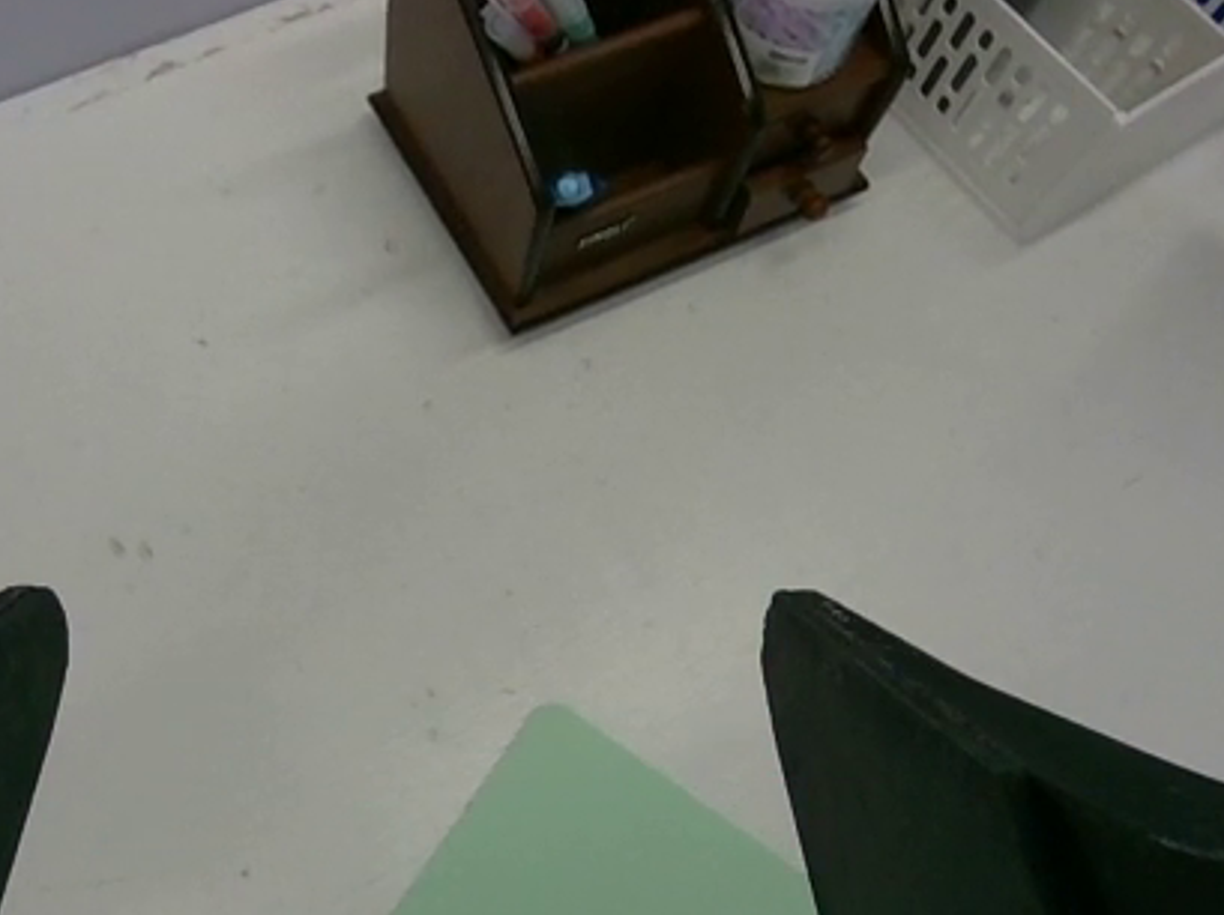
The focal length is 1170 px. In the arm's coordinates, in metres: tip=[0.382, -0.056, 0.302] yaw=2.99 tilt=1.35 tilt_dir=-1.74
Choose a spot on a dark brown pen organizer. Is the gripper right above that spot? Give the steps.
Dark brown pen organizer: at (710, 153)
Where the gripper would land: (382, 901)
Gap right in the picture: about 0.134 m
Gap up in the picture: about 0.298 m
Picture right, in the arm's axes = (cos(yaw), sin(yaw)) = (cos(2.99), sin(2.99)) = (-0.989, 0.151)
Picture up, in the arm's axes = (-sin(yaw), cos(yaw)) = (-0.151, -0.989)
Move = gap right * picture right + gap up * picture up = 0.134 * (-0.989, 0.151) + 0.298 * (-0.151, -0.989) = (-0.178, -0.274) m
Goal = tip + move = (0.382, -0.056) + (-0.178, -0.274) = (0.204, -0.330) m
Distance to move = sqrt((-0.178)^2 + (-0.274)^2) = 0.327 m
Lined up (within 0.02 m)? 0.327 >= 0.02, so no
